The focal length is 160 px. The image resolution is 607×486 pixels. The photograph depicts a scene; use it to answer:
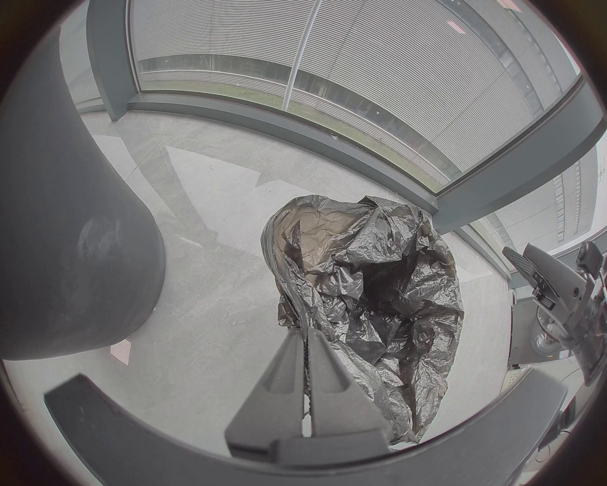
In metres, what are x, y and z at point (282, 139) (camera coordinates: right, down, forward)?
(-0.072, -0.348, 0.484)

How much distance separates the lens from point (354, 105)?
0.398 metres

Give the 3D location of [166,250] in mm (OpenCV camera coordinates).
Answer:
(-303, 14, 293)

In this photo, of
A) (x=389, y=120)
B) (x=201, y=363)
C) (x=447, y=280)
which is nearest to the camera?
(x=447, y=280)

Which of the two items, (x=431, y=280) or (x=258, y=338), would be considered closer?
(x=431, y=280)

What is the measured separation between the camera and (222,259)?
326 millimetres

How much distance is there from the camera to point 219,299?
0.982 feet

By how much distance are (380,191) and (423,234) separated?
1.435 ft

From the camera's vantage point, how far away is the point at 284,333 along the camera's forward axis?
0.316m

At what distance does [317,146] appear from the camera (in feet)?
1.588

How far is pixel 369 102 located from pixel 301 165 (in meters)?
0.295

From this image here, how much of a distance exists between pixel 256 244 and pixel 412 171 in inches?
25.03

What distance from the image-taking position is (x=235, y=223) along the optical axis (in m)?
0.359

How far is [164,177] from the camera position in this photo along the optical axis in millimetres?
337

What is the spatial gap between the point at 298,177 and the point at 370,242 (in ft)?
1.268

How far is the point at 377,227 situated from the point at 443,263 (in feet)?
0.418

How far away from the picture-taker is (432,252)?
165 millimetres

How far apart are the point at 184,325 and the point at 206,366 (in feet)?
0.310

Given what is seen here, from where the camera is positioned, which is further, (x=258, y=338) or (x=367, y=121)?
(x=367, y=121)

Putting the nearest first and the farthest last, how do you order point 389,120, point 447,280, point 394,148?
point 447,280 → point 389,120 → point 394,148

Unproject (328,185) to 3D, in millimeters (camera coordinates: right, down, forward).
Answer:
(72, -176, 473)

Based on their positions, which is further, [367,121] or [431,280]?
[367,121]

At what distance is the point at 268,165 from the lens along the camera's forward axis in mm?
437
